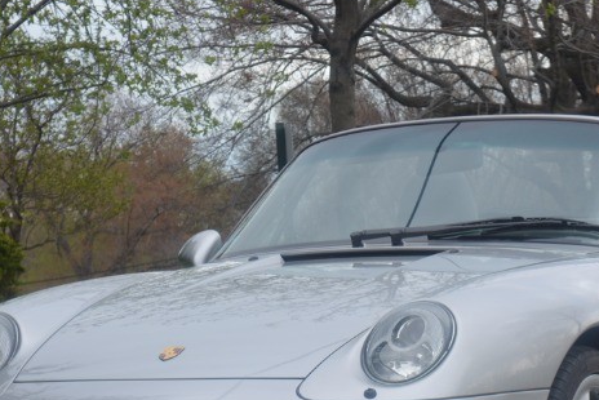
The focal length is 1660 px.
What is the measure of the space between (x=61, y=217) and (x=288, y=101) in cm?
2289

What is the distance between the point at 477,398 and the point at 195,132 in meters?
20.9

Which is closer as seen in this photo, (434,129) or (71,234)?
(434,129)

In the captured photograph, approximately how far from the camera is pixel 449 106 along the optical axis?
84.3 ft

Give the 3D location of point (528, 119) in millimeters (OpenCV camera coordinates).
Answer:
(834, -294, 6041)

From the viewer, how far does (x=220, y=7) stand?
2274cm

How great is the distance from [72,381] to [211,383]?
0.43 metres

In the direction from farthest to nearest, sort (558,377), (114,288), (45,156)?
(45,156) > (114,288) > (558,377)

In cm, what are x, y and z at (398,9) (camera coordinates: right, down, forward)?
(145, -280, 2456)

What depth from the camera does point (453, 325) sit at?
14.5ft

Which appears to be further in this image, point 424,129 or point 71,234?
point 71,234

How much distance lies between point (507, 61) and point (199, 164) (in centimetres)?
496

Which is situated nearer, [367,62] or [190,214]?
[367,62]

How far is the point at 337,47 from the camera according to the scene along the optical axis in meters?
15.3

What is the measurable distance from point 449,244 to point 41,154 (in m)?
41.2

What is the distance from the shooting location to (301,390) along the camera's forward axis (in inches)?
170

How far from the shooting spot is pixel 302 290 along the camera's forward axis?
4950 mm

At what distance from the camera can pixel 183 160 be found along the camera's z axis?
88.5ft

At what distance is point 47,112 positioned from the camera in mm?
44622

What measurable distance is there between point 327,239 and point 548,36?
17914 mm

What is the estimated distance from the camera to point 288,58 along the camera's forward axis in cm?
2263

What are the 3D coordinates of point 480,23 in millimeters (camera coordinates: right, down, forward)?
(2488, -2417, 22838)

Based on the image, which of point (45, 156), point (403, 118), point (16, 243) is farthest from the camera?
point (45, 156)
